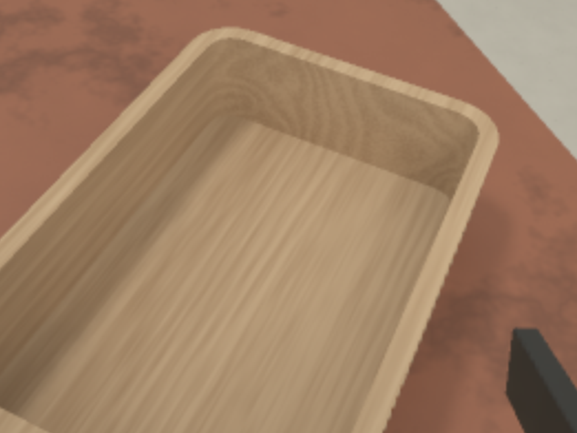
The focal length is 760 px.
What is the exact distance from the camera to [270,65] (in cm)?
31.0

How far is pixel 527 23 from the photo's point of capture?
165.9cm

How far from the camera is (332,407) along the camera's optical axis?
247 mm

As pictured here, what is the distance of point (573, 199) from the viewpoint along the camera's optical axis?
0.324 meters

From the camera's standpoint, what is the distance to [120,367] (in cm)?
25.1

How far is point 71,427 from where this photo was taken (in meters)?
0.236

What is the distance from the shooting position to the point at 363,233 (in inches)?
11.75

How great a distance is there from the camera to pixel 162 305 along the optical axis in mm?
268

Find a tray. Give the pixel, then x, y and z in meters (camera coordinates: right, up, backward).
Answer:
[219,314], at (-0.024, -0.035, -0.268)
